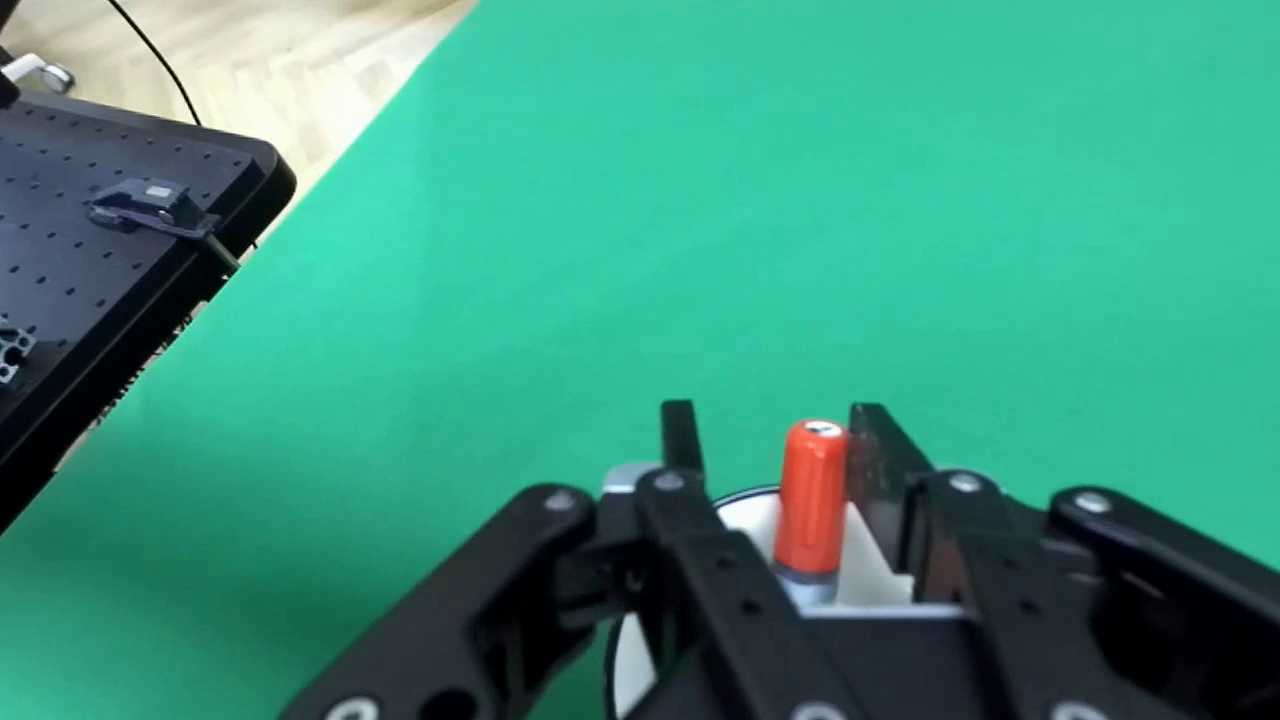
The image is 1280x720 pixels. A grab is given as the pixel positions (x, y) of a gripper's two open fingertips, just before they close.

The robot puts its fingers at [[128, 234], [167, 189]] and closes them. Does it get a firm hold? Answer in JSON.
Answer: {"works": true}

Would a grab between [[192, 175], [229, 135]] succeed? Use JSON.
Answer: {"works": false, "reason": "misses"}

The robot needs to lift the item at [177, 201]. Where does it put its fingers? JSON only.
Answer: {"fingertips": [[128, 250], [185, 181]]}

